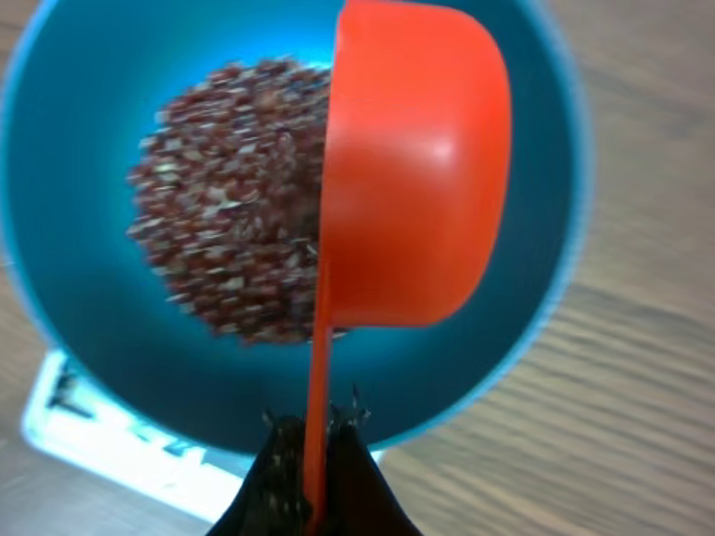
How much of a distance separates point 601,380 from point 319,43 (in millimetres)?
205

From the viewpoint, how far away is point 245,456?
0.427 ft

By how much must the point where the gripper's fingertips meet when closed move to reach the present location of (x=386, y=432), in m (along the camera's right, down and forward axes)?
(0.014, 0.012, 0.042)

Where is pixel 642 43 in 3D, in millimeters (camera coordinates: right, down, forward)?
(144, -114, 252)

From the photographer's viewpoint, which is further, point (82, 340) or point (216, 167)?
point (216, 167)

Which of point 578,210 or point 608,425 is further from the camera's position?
point 608,425

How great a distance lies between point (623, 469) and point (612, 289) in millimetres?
89

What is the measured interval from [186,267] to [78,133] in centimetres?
5.8

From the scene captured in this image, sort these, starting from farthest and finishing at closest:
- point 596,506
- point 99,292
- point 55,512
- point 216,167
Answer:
point 596,506 > point 55,512 > point 216,167 > point 99,292

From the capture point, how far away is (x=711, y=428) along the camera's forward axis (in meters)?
0.25

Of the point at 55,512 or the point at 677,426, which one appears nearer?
the point at 55,512

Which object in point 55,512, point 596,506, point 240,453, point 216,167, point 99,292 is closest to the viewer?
point 240,453

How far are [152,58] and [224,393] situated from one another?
12.1 cm

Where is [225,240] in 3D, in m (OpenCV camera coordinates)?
(-0.049, -0.010, 0.178)

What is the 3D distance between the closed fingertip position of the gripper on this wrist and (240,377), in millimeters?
80

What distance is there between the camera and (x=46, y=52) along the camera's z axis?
13.3 centimetres

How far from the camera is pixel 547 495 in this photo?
242 millimetres

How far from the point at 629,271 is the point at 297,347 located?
173 millimetres

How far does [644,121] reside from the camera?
0.823 ft

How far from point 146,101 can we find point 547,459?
0.794 feet

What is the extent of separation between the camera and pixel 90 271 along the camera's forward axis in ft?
0.50

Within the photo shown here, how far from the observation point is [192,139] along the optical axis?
181 millimetres

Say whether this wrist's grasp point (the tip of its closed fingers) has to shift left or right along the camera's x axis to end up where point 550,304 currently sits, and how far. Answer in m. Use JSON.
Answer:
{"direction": "right", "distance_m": 0.059}

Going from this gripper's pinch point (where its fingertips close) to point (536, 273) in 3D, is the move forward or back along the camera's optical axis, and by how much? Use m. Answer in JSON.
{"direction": "forward", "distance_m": 0.051}

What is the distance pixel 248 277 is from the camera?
0.18 meters

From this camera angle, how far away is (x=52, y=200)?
0.14 meters

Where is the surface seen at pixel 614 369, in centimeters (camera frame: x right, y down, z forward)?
(12.6, 5.0, 24.6)
